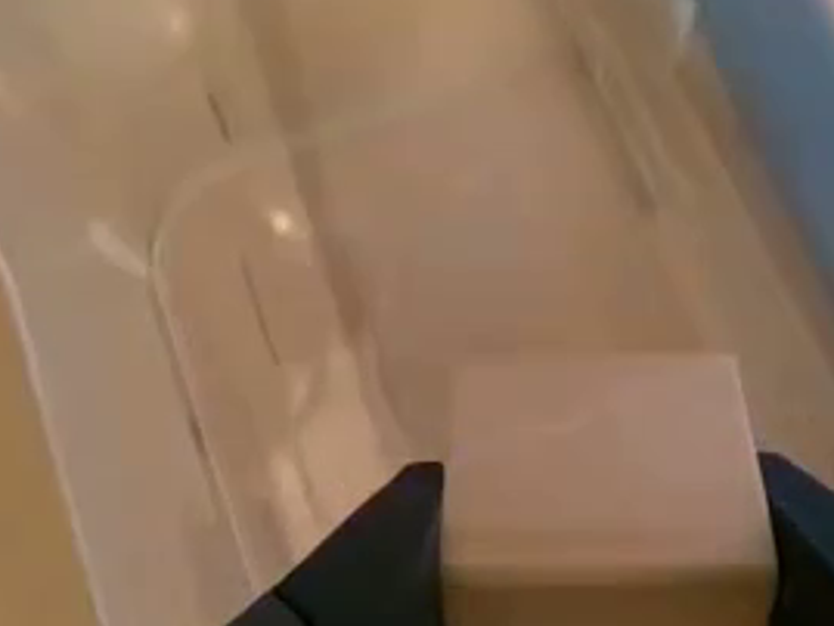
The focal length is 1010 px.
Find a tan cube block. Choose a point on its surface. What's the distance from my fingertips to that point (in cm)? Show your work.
Where the fingertips would meet: pixel (584, 501), depth ≈ 10.9 cm
Tan cube block: pixel (609, 562), depth ≈ 8.7 cm
Ahead = object depth - fingertip depth = 8.7 - 10.9 = -2.2 cm
Right of the fingertips ≈ 0.0 cm
Down from the fingertips ≈ 0.2 cm
Straight-line distance = sqrt(ahead^2 + right^2 + down^2) = sqrt((-2.2)^2 + 0.0^2 + 0.2^2) = 2.2 cm
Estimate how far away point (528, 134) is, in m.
0.222
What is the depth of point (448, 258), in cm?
21.5
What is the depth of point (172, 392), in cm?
21.0
